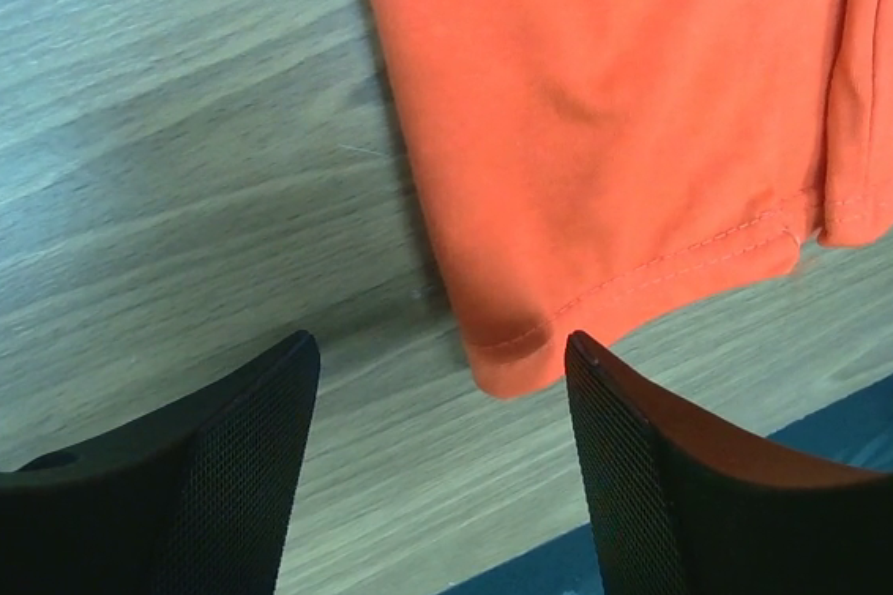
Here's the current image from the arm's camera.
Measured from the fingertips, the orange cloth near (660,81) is 0.080 meters away.
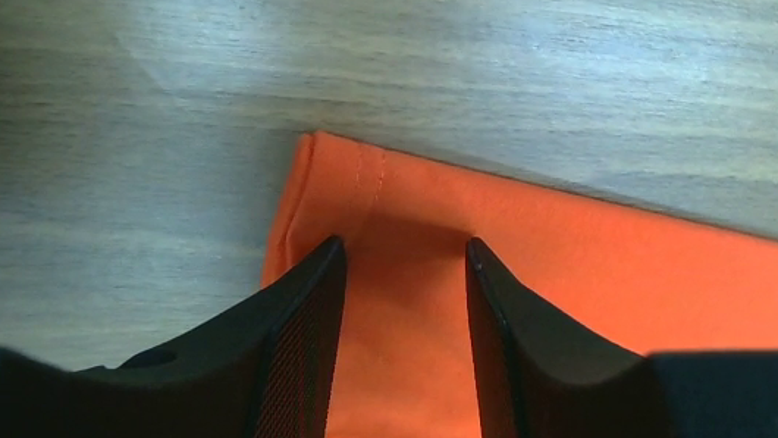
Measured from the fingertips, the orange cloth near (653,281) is 0.086 meters away.
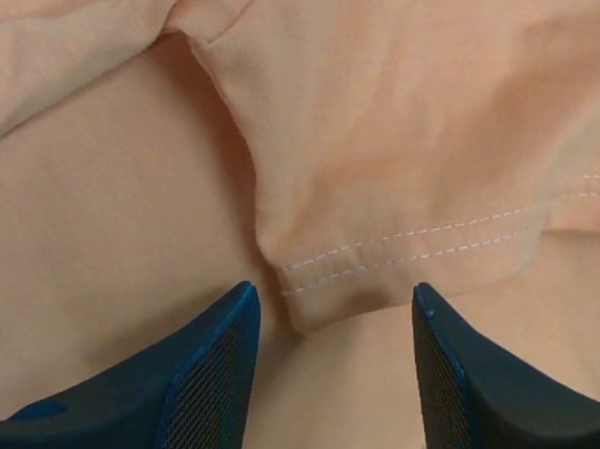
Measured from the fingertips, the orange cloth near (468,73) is 0.079 meters away.
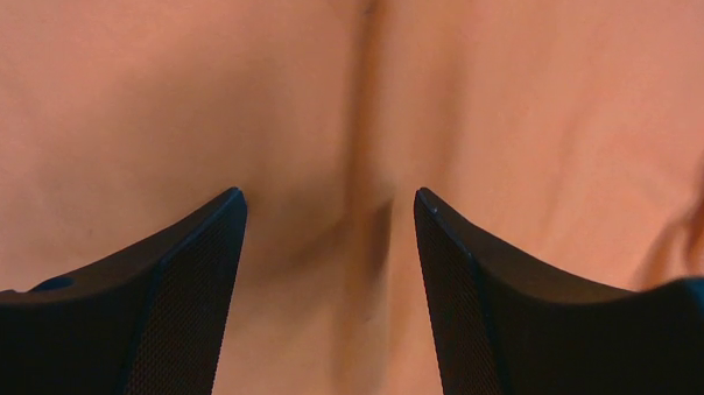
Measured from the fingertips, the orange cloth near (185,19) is 0.069 meters away.
